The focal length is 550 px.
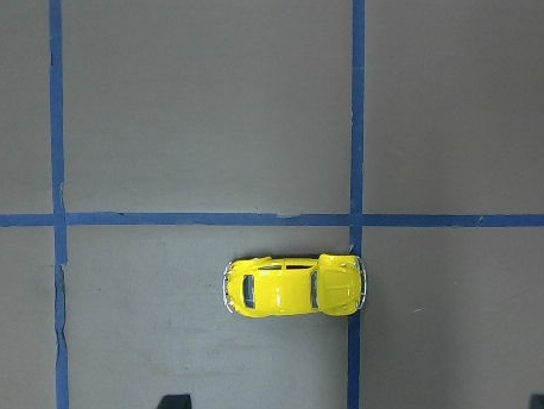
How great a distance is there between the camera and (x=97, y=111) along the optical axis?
0.456 m

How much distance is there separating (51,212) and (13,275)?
61 mm

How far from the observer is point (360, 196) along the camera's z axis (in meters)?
0.443

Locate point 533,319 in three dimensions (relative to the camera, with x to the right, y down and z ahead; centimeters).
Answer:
(21.5, 9.4, 43.6)

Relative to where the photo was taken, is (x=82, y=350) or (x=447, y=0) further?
(x=82, y=350)

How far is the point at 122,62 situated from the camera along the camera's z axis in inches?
17.80

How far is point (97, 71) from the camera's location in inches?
17.87

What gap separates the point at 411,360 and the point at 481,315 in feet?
0.225

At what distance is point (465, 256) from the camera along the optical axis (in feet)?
1.438

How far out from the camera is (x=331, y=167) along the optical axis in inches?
17.47

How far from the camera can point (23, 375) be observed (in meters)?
0.472

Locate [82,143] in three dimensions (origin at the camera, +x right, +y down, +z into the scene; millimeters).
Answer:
(-153, -49, 458)

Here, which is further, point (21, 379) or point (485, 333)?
point (21, 379)

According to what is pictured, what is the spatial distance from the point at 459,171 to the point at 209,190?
0.667 ft

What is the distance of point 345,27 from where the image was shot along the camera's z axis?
0.437m

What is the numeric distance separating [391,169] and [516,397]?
217 millimetres

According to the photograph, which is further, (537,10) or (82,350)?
(82,350)

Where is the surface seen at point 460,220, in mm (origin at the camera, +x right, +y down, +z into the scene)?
(153, 13, 437)

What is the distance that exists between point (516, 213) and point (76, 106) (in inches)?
14.42

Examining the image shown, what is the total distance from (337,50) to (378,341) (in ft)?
0.786

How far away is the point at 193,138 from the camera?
451mm
